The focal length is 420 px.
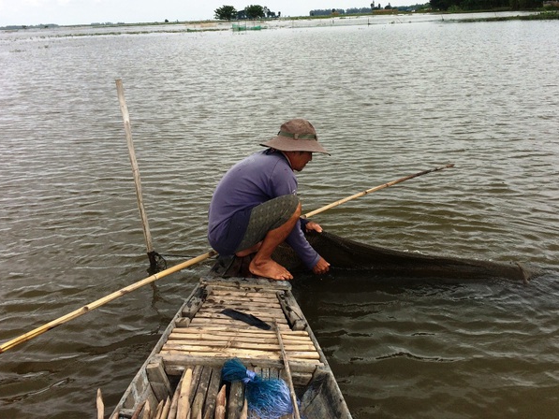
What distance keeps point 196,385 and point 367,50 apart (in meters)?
31.4

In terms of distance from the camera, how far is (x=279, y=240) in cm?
450

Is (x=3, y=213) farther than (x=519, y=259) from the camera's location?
Yes

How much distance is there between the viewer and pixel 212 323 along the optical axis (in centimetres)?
377

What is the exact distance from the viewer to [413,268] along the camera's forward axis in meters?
5.10

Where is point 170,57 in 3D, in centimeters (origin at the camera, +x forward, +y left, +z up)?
(3300, 851, 1191)

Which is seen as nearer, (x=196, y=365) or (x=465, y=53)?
(x=196, y=365)

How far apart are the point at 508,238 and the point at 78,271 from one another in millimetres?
6146

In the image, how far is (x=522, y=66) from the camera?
19335 millimetres

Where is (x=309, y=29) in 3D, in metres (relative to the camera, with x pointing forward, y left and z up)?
(76.33, -5.42, 32.61)

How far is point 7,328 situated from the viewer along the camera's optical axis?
15.1 ft

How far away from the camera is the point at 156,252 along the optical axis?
601 cm

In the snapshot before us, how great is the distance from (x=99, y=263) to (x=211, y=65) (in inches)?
940

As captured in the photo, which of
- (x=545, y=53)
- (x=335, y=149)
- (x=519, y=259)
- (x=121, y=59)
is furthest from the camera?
(x=121, y=59)

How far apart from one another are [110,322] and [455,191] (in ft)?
20.5

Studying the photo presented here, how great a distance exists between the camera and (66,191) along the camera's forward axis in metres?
8.28

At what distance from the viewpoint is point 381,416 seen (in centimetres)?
352

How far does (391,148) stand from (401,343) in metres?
6.79

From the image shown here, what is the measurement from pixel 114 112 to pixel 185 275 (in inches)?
438

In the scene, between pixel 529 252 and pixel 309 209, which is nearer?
pixel 529 252

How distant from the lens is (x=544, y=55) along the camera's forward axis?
21.9 meters

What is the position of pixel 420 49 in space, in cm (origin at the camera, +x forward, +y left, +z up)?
(2917, -977, 1109)

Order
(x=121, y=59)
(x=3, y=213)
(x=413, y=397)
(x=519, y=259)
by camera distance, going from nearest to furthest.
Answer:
1. (x=413, y=397)
2. (x=519, y=259)
3. (x=3, y=213)
4. (x=121, y=59)
